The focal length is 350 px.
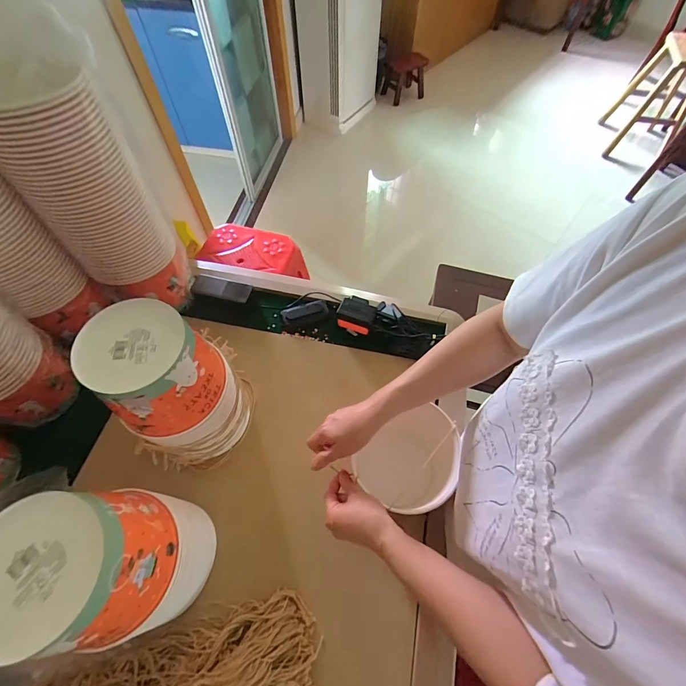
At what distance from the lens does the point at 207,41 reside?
1680 mm

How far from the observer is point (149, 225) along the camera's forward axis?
2.051 ft

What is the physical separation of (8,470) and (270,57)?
243.4 centimetres

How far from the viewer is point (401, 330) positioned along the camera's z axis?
2.387ft

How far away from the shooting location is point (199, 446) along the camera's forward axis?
56.8cm

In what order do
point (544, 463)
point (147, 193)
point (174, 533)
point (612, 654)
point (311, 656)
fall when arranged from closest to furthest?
point (612, 654) < point (544, 463) < point (174, 533) < point (311, 656) < point (147, 193)

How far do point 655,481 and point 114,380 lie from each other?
491mm

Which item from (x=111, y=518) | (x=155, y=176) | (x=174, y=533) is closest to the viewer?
(x=111, y=518)

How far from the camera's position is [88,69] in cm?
46.4

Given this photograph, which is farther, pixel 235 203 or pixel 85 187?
pixel 235 203

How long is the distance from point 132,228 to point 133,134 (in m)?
0.773

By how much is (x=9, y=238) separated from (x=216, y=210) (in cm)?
182.4

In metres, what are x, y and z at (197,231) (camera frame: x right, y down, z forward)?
(-0.585, -0.445, 1.413)

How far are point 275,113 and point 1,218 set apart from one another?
2166 mm

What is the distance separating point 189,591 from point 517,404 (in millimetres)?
524

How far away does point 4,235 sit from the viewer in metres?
0.521

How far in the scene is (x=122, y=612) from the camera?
1.162 feet

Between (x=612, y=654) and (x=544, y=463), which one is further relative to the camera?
(x=544, y=463)

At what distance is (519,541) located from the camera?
293 mm

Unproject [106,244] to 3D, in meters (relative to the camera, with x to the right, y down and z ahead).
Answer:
(-0.404, -0.168, 0.601)

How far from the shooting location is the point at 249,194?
2.214 metres

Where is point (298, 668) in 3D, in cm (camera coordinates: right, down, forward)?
(-6.0, 44.1, 47.7)

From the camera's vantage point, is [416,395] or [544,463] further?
[416,395]
